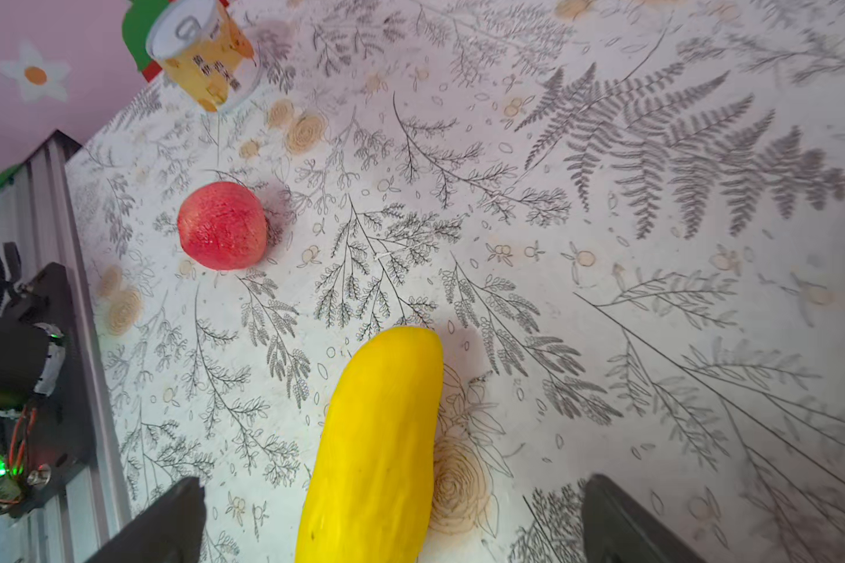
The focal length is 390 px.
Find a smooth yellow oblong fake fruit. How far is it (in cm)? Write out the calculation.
Position in the image: (367, 508)
Opposite edges: (313, 469), (431, 495)
Apparent size = √((431 − 313)² + (495 − 469)²) = 121 px
Physical size ≈ 5.1 cm
Depth = focal length × physical size / apparent size = 390 × 5.1 / 121 = 16.4 cm
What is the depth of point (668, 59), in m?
0.22
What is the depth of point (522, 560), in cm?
16.6
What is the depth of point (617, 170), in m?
0.21
